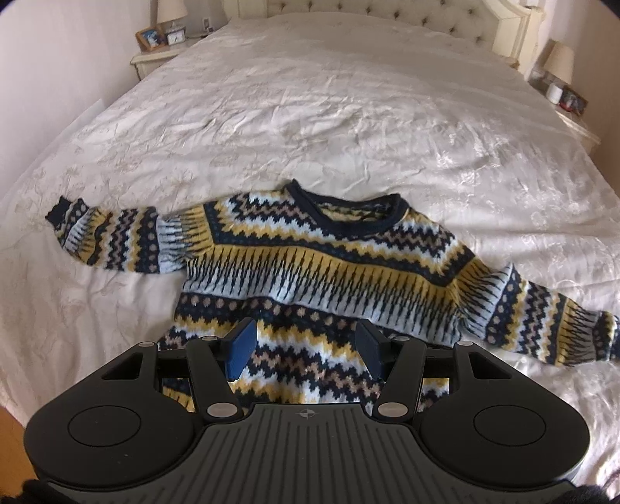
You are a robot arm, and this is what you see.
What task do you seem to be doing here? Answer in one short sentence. I seem to be folding or picking up a garment laid out on a bed.
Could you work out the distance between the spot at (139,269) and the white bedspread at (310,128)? 44.0 centimetres
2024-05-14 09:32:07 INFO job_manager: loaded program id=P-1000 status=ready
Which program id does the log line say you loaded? The loaded program id is P-1000.
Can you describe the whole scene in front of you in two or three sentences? A patterned sweater in navy, yellow, grey and white lies spread out on a bed with a pale, shiny bedspread. Behind it are a tufted headboard and a bedside table with a lamp on each side. My dark gripper, with two blue finger pads, is at the bottom of the view.
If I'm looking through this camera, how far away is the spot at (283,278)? 36.7 centimetres
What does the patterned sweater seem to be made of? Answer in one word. Wool
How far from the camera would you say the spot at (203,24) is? 132.1 centimetres
